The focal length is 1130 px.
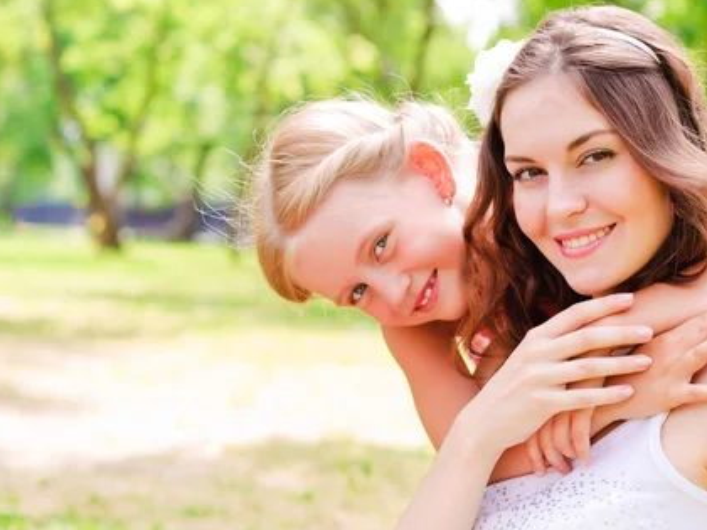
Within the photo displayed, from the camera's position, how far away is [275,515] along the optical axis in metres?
6.24

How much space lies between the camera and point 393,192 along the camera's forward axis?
251cm

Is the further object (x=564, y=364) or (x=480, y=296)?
(x=480, y=296)

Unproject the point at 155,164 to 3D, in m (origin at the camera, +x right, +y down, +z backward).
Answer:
(-9.80, -5.01, -56.18)

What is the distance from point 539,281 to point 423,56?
26.7 metres

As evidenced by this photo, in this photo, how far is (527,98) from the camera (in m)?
1.91

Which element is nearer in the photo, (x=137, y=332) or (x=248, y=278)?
(x=137, y=332)

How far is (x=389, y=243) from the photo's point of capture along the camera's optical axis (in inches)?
97.3

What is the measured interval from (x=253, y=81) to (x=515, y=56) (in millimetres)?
29521

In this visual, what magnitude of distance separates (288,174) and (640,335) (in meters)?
0.97

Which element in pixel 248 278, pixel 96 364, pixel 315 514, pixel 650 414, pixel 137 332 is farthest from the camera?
pixel 248 278

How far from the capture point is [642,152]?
181 cm

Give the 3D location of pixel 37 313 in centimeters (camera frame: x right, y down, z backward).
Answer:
(-441, 68, -1591)

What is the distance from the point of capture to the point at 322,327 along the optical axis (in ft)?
52.7

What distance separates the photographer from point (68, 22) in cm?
3410

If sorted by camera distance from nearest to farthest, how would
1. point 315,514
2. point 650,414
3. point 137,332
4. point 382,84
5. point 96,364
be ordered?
point 650,414, point 315,514, point 96,364, point 137,332, point 382,84

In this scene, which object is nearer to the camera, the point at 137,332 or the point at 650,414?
the point at 650,414

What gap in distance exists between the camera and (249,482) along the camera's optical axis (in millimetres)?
7031

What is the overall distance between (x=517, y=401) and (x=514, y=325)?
1.24 ft

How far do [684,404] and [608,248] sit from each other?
0.29 m

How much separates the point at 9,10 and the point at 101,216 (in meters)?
6.77

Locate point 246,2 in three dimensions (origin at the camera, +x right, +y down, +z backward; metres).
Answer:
(-2.76, -6.79, -29.21)

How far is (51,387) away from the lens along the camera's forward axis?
405 inches
